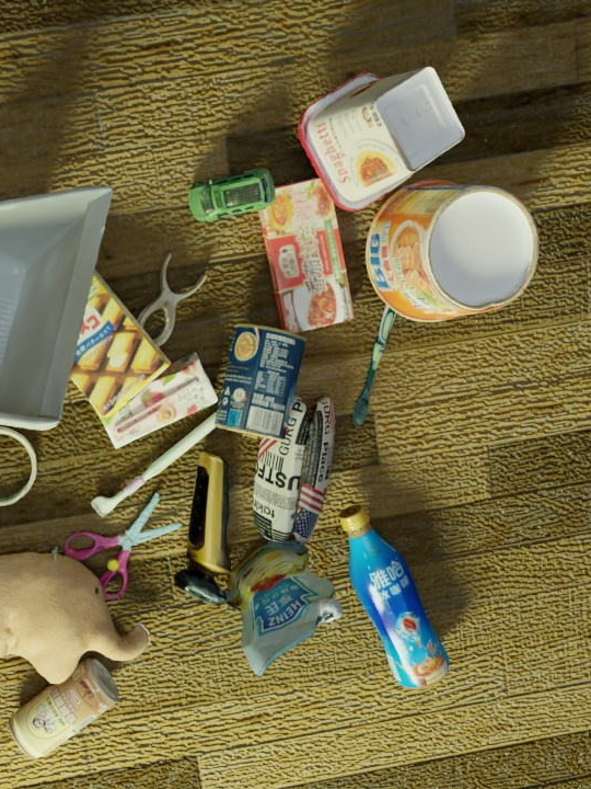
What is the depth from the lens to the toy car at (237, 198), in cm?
101.4
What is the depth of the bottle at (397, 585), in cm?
111.7
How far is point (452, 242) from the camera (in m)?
0.955
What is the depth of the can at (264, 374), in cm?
103.6
